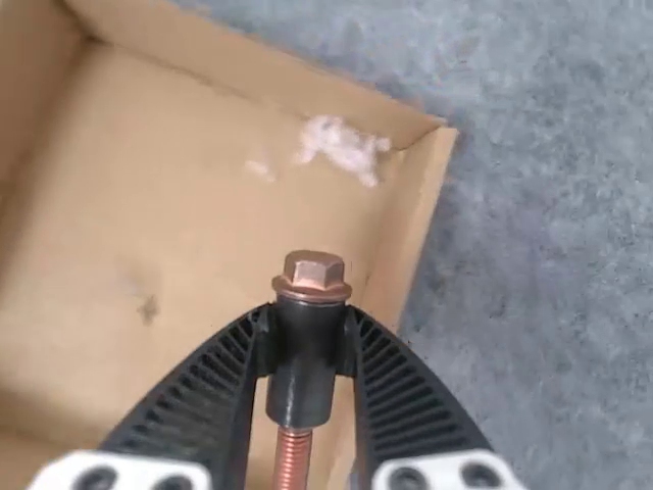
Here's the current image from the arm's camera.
- So how far away from us is the copper bolt seen at 313,277 in this picture?
A. 0.067 meters
B. 0.119 meters
C. 0.211 meters
D. 0.038 meters
- B. 0.119 meters
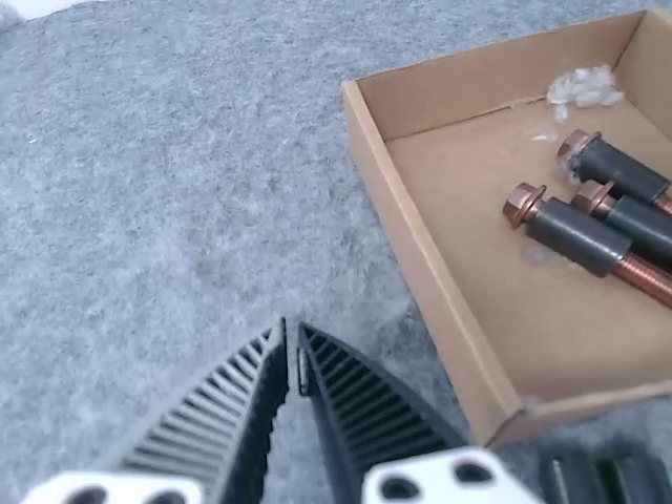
- So how far away from us is the spot at pixel 261,313 in this picture?
A. 0.275 meters
B. 0.136 meters
C. 0.391 meters
D. 0.193 meters
- D. 0.193 meters
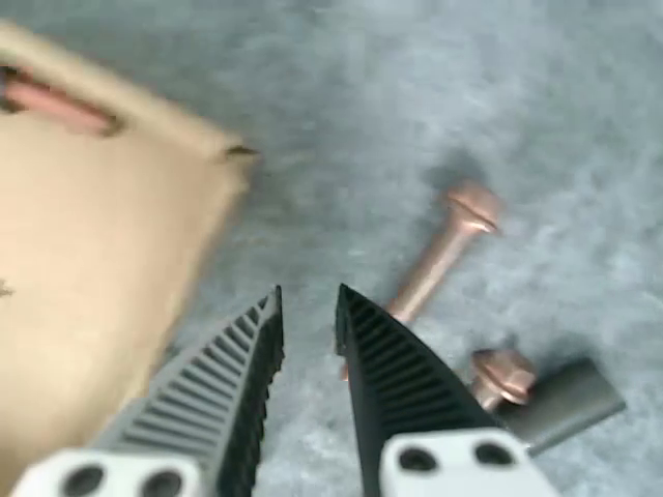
- So how far away from us is the dark sleeve seen at 544,398 in this picture?
A. 0.091 meters
B. 0.054 meters
C. 0.153 meters
- C. 0.153 meters
